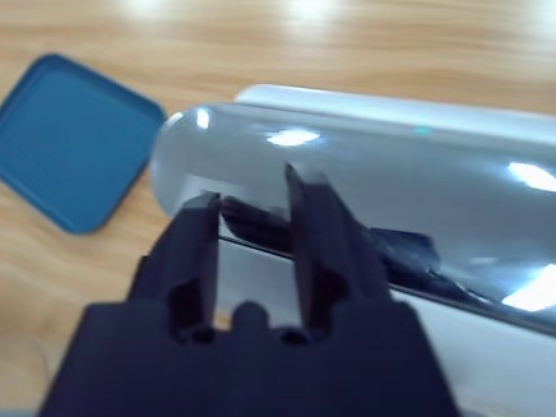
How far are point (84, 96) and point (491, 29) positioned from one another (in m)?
0.43

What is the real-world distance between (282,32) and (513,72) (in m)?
0.22

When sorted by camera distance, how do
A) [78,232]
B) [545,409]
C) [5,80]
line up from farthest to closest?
[5,80] → [78,232] → [545,409]

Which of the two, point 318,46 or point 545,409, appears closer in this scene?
point 545,409

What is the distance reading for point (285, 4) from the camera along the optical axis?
0.41m

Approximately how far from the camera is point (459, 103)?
344 millimetres

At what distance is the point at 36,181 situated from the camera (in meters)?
0.41

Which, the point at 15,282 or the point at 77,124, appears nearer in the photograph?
the point at 15,282

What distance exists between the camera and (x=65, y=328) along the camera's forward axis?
14.05 inches

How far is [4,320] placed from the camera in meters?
0.37

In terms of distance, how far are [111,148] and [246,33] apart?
0.632ft

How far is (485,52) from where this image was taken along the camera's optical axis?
353 mm

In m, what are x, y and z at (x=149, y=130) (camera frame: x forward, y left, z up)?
(0.398, 0.137, 0.083)

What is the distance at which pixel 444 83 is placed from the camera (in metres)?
0.35

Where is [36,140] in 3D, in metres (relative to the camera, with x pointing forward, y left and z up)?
(0.427, 0.284, 0.080)

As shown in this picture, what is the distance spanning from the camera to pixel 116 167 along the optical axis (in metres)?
0.39

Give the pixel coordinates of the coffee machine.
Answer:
(403, 189)

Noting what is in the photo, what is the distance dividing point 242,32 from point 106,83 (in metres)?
0.17
